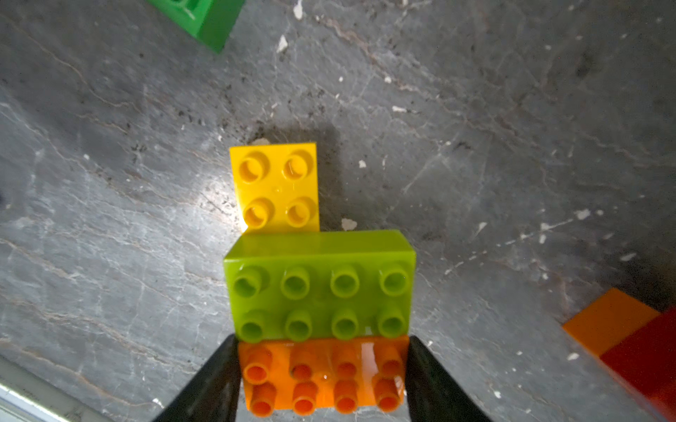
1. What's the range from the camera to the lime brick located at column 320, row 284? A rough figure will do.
Roughly 8 centimeters from the viewpoint.
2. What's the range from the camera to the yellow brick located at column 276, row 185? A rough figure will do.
Roughly 9 centimeters from the viewpoint.
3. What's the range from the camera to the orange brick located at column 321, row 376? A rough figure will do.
Roughly 9 centimeters from the viewpoint.
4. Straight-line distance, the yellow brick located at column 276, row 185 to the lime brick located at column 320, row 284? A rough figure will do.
Just about 4 centimeters.
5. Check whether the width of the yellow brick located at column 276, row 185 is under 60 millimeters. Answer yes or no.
yes
